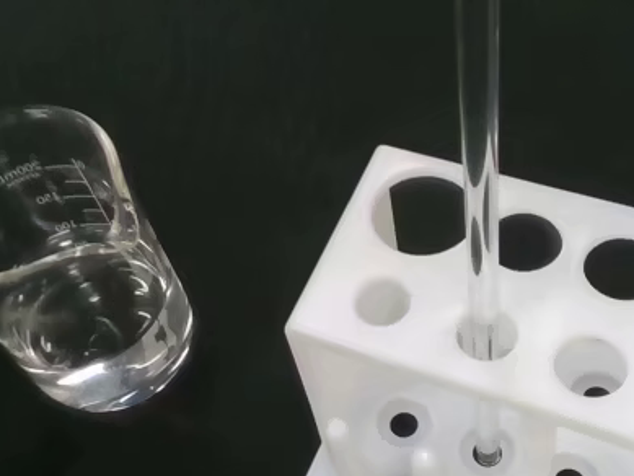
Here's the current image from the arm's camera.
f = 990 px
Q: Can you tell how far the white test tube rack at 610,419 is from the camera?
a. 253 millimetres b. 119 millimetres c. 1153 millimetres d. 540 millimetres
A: a. 253 millimetres
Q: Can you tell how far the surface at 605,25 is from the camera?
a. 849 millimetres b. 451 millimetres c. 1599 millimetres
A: b. 451 millimetres
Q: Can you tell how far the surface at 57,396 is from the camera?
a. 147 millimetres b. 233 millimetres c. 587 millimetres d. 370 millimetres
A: d. 370 millimetres
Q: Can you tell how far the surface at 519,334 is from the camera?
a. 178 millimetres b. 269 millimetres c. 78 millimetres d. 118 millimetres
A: b. 269 millimetres
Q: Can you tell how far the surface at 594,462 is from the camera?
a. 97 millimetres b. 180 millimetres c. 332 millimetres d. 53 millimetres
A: c. 332 millimetres
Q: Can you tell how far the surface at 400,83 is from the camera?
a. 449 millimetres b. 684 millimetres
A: a. 449 millimetres
